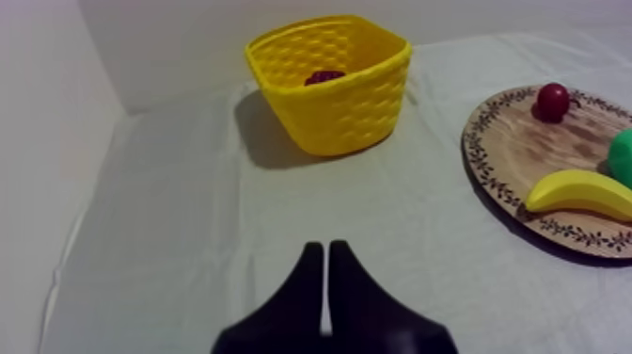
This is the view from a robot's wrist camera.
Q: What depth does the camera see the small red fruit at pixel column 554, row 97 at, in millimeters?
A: 413 millimeters or so.
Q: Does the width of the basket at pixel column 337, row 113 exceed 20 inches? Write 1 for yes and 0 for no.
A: 0
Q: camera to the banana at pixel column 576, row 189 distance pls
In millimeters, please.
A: Its depth is about 302 millimeters.
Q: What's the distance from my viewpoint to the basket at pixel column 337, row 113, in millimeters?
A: I'd estimate 402 millimeters.
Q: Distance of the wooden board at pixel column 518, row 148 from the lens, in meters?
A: The camera is 0.409 meters from the wooden board at pixel column 518, row 148.
